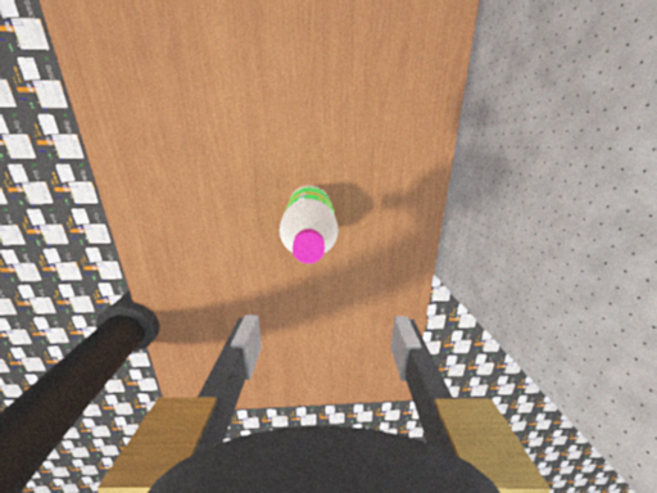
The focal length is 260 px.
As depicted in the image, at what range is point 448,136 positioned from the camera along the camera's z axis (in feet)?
1.218

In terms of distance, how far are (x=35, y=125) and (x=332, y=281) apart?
4.540 ft

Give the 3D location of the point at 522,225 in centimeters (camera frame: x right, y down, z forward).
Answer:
(47.0, -5.1, 63.8)

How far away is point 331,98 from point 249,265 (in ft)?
0.890

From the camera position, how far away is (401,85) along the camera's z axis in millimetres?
345

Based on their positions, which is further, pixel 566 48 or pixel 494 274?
pixel 494 274

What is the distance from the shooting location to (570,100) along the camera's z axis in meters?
0.515

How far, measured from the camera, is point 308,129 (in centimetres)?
35.7

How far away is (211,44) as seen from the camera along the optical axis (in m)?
0.317

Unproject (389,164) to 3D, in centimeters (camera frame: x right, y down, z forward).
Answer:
(8.8, -11.7, 38.0)

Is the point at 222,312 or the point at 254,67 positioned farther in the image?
the point at 222,312

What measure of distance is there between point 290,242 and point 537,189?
2.031 ft

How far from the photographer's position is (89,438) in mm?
1652

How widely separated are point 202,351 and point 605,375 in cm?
71.6

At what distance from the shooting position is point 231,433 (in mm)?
1710

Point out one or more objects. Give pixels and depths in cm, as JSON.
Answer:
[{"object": "bottle", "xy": [308, 218], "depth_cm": 25.9}]

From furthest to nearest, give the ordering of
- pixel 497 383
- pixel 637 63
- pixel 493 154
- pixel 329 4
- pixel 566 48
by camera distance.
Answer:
pixel 497 383 > pixel 493 154 > pixel 566 48 > pixel 637 63 > pixel 329 4

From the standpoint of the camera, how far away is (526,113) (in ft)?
2.035
